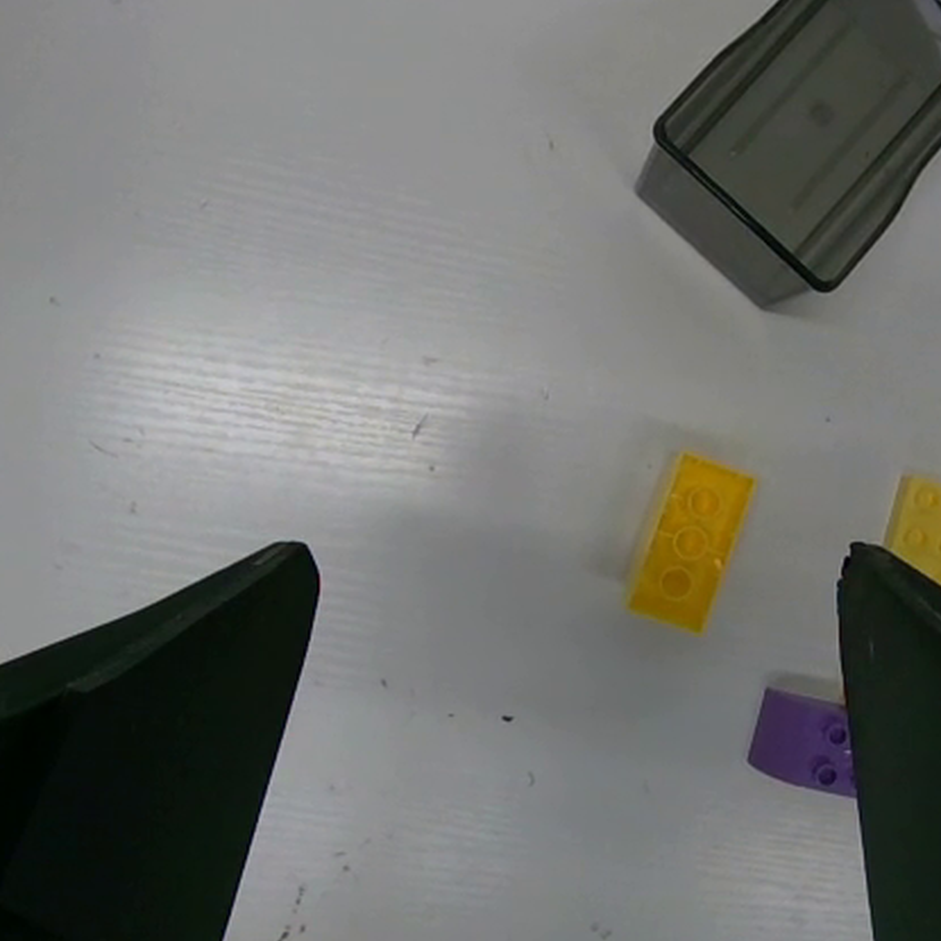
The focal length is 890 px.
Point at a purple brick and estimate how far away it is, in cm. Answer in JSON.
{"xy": [806, 740], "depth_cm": 34.2}
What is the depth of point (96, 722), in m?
0.095
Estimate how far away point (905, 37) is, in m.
0.360
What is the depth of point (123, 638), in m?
0.105
